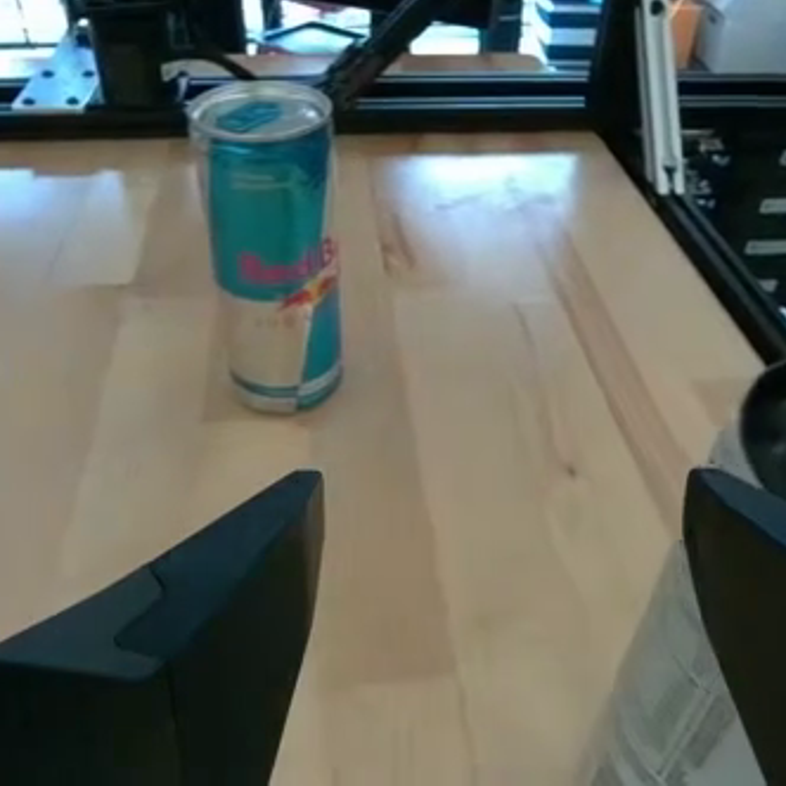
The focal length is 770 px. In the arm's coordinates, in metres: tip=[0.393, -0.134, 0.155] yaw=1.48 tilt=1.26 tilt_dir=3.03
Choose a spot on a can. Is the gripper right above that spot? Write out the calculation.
Can: pixel (261, 121)
Going straight down, the gripper lands: below the picture
Gap right in the picture ~ -0.070 m
Gap up in the picture ~ 0.206 m
Picture right, in the arm's axes = (cos(yaw), sin(yaw)) = (cos(1.48), sin(1.48)) = (0.091, 0.996)
Picture up, in the arm's axes = (-sin(yaw), cos(yaw)) = (-0.996, 0.091)
Move = gap right * picture right + gap up * picture up = -0.070 * (0.091, 0.996) + 0.206 * (-0.996, 0.091) = (-0.212, -0.051) m
Goal = tip + move = (0.393, -0.134) + (-0.212, -0.051) = (0.181, -0.185) m
Length of the move = sqrt((-0.212)**2 + (-0.051)**2) = 0.218 m
Lined up (within 0.02 m)? 0.218 >= 0.02, so no
